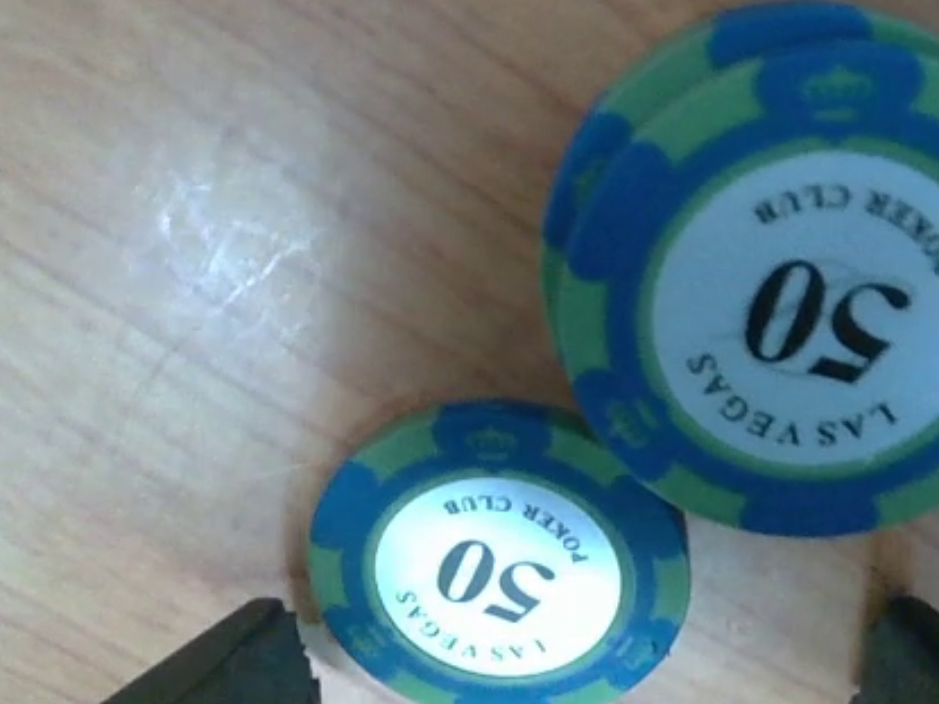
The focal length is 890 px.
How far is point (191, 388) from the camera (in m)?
0.09
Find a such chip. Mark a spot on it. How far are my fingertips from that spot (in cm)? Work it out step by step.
Where the fingertips would meet: at (583, 643), depth ≈ 9.5 cm
Such chip: at (498, 573), depth ≈ 9.1 cm
Ahead = object depth − fingertip depth = 9.1 − 9.5 = -0.4 cm
Right of the fingertips ≈ -0.9 cm
Down from the fingertips ≈ -0.9 cm
Total distance = √(ahead² + right² + down²) = √((-0.4)² + (-0.9)² + (-0.9)²) = 1.3 cm
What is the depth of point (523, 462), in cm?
8.5
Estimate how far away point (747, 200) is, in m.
0.06
